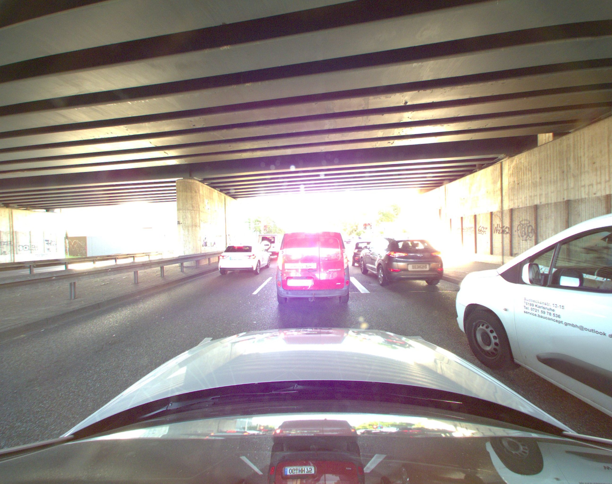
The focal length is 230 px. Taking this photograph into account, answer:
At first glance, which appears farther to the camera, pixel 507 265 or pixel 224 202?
pixel 224 202

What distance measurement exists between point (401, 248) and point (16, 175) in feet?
62.2

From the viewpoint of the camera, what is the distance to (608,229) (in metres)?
1.73

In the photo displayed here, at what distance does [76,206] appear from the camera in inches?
855

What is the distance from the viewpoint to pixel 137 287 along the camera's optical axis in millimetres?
6945

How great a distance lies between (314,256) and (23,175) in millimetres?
16747

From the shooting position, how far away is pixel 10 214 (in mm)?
19754

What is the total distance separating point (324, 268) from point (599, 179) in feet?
28.3

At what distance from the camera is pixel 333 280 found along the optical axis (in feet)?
17.0

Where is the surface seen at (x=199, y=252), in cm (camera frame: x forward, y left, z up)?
(1280, 619, -68)

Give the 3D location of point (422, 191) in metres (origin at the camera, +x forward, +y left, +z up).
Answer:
(18.80, -9.19, 3.97)

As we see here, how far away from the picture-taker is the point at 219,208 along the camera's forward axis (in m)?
15.8

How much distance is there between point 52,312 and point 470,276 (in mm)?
7495

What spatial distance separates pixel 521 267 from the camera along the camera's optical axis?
2.21m

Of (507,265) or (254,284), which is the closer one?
(507,265)

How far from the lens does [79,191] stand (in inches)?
616

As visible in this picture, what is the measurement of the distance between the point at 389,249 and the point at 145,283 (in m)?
7.97

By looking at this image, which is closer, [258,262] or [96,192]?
[258,262]

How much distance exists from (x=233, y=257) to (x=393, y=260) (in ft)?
21.6

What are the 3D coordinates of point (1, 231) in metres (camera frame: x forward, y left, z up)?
(19.10, 25.75, 0.79)

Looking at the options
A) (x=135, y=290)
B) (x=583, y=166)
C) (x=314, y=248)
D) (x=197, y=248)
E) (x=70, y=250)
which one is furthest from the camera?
(x=70, y=250)

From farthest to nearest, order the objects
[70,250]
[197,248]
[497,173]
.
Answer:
[70,250], [197,248], [497,173]

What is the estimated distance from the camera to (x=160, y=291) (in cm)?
699
